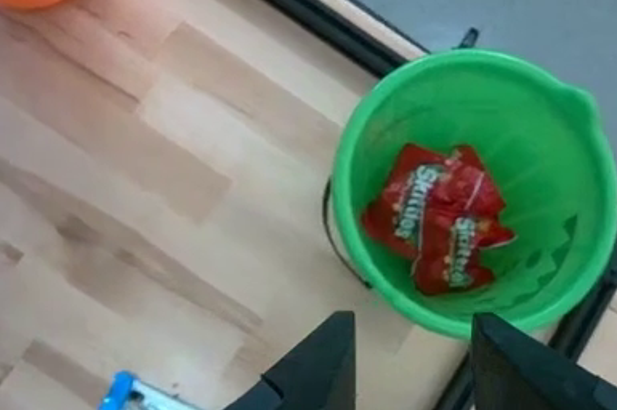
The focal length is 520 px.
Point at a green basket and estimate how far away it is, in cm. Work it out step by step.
Location: (569, 144)
Endpoints: (345, 129), (607, 260)
Size in pixels = sqrt((607 - 345)**2 + (260 - 129)**2) = 293 px
True size ~ 16.7 cm
Depth = focal length * true size / size in pixels = 520 * 16.7 / 293 = 29.6 cm
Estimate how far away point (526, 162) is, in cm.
36.7
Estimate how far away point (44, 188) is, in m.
0.391
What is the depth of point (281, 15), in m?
0.430
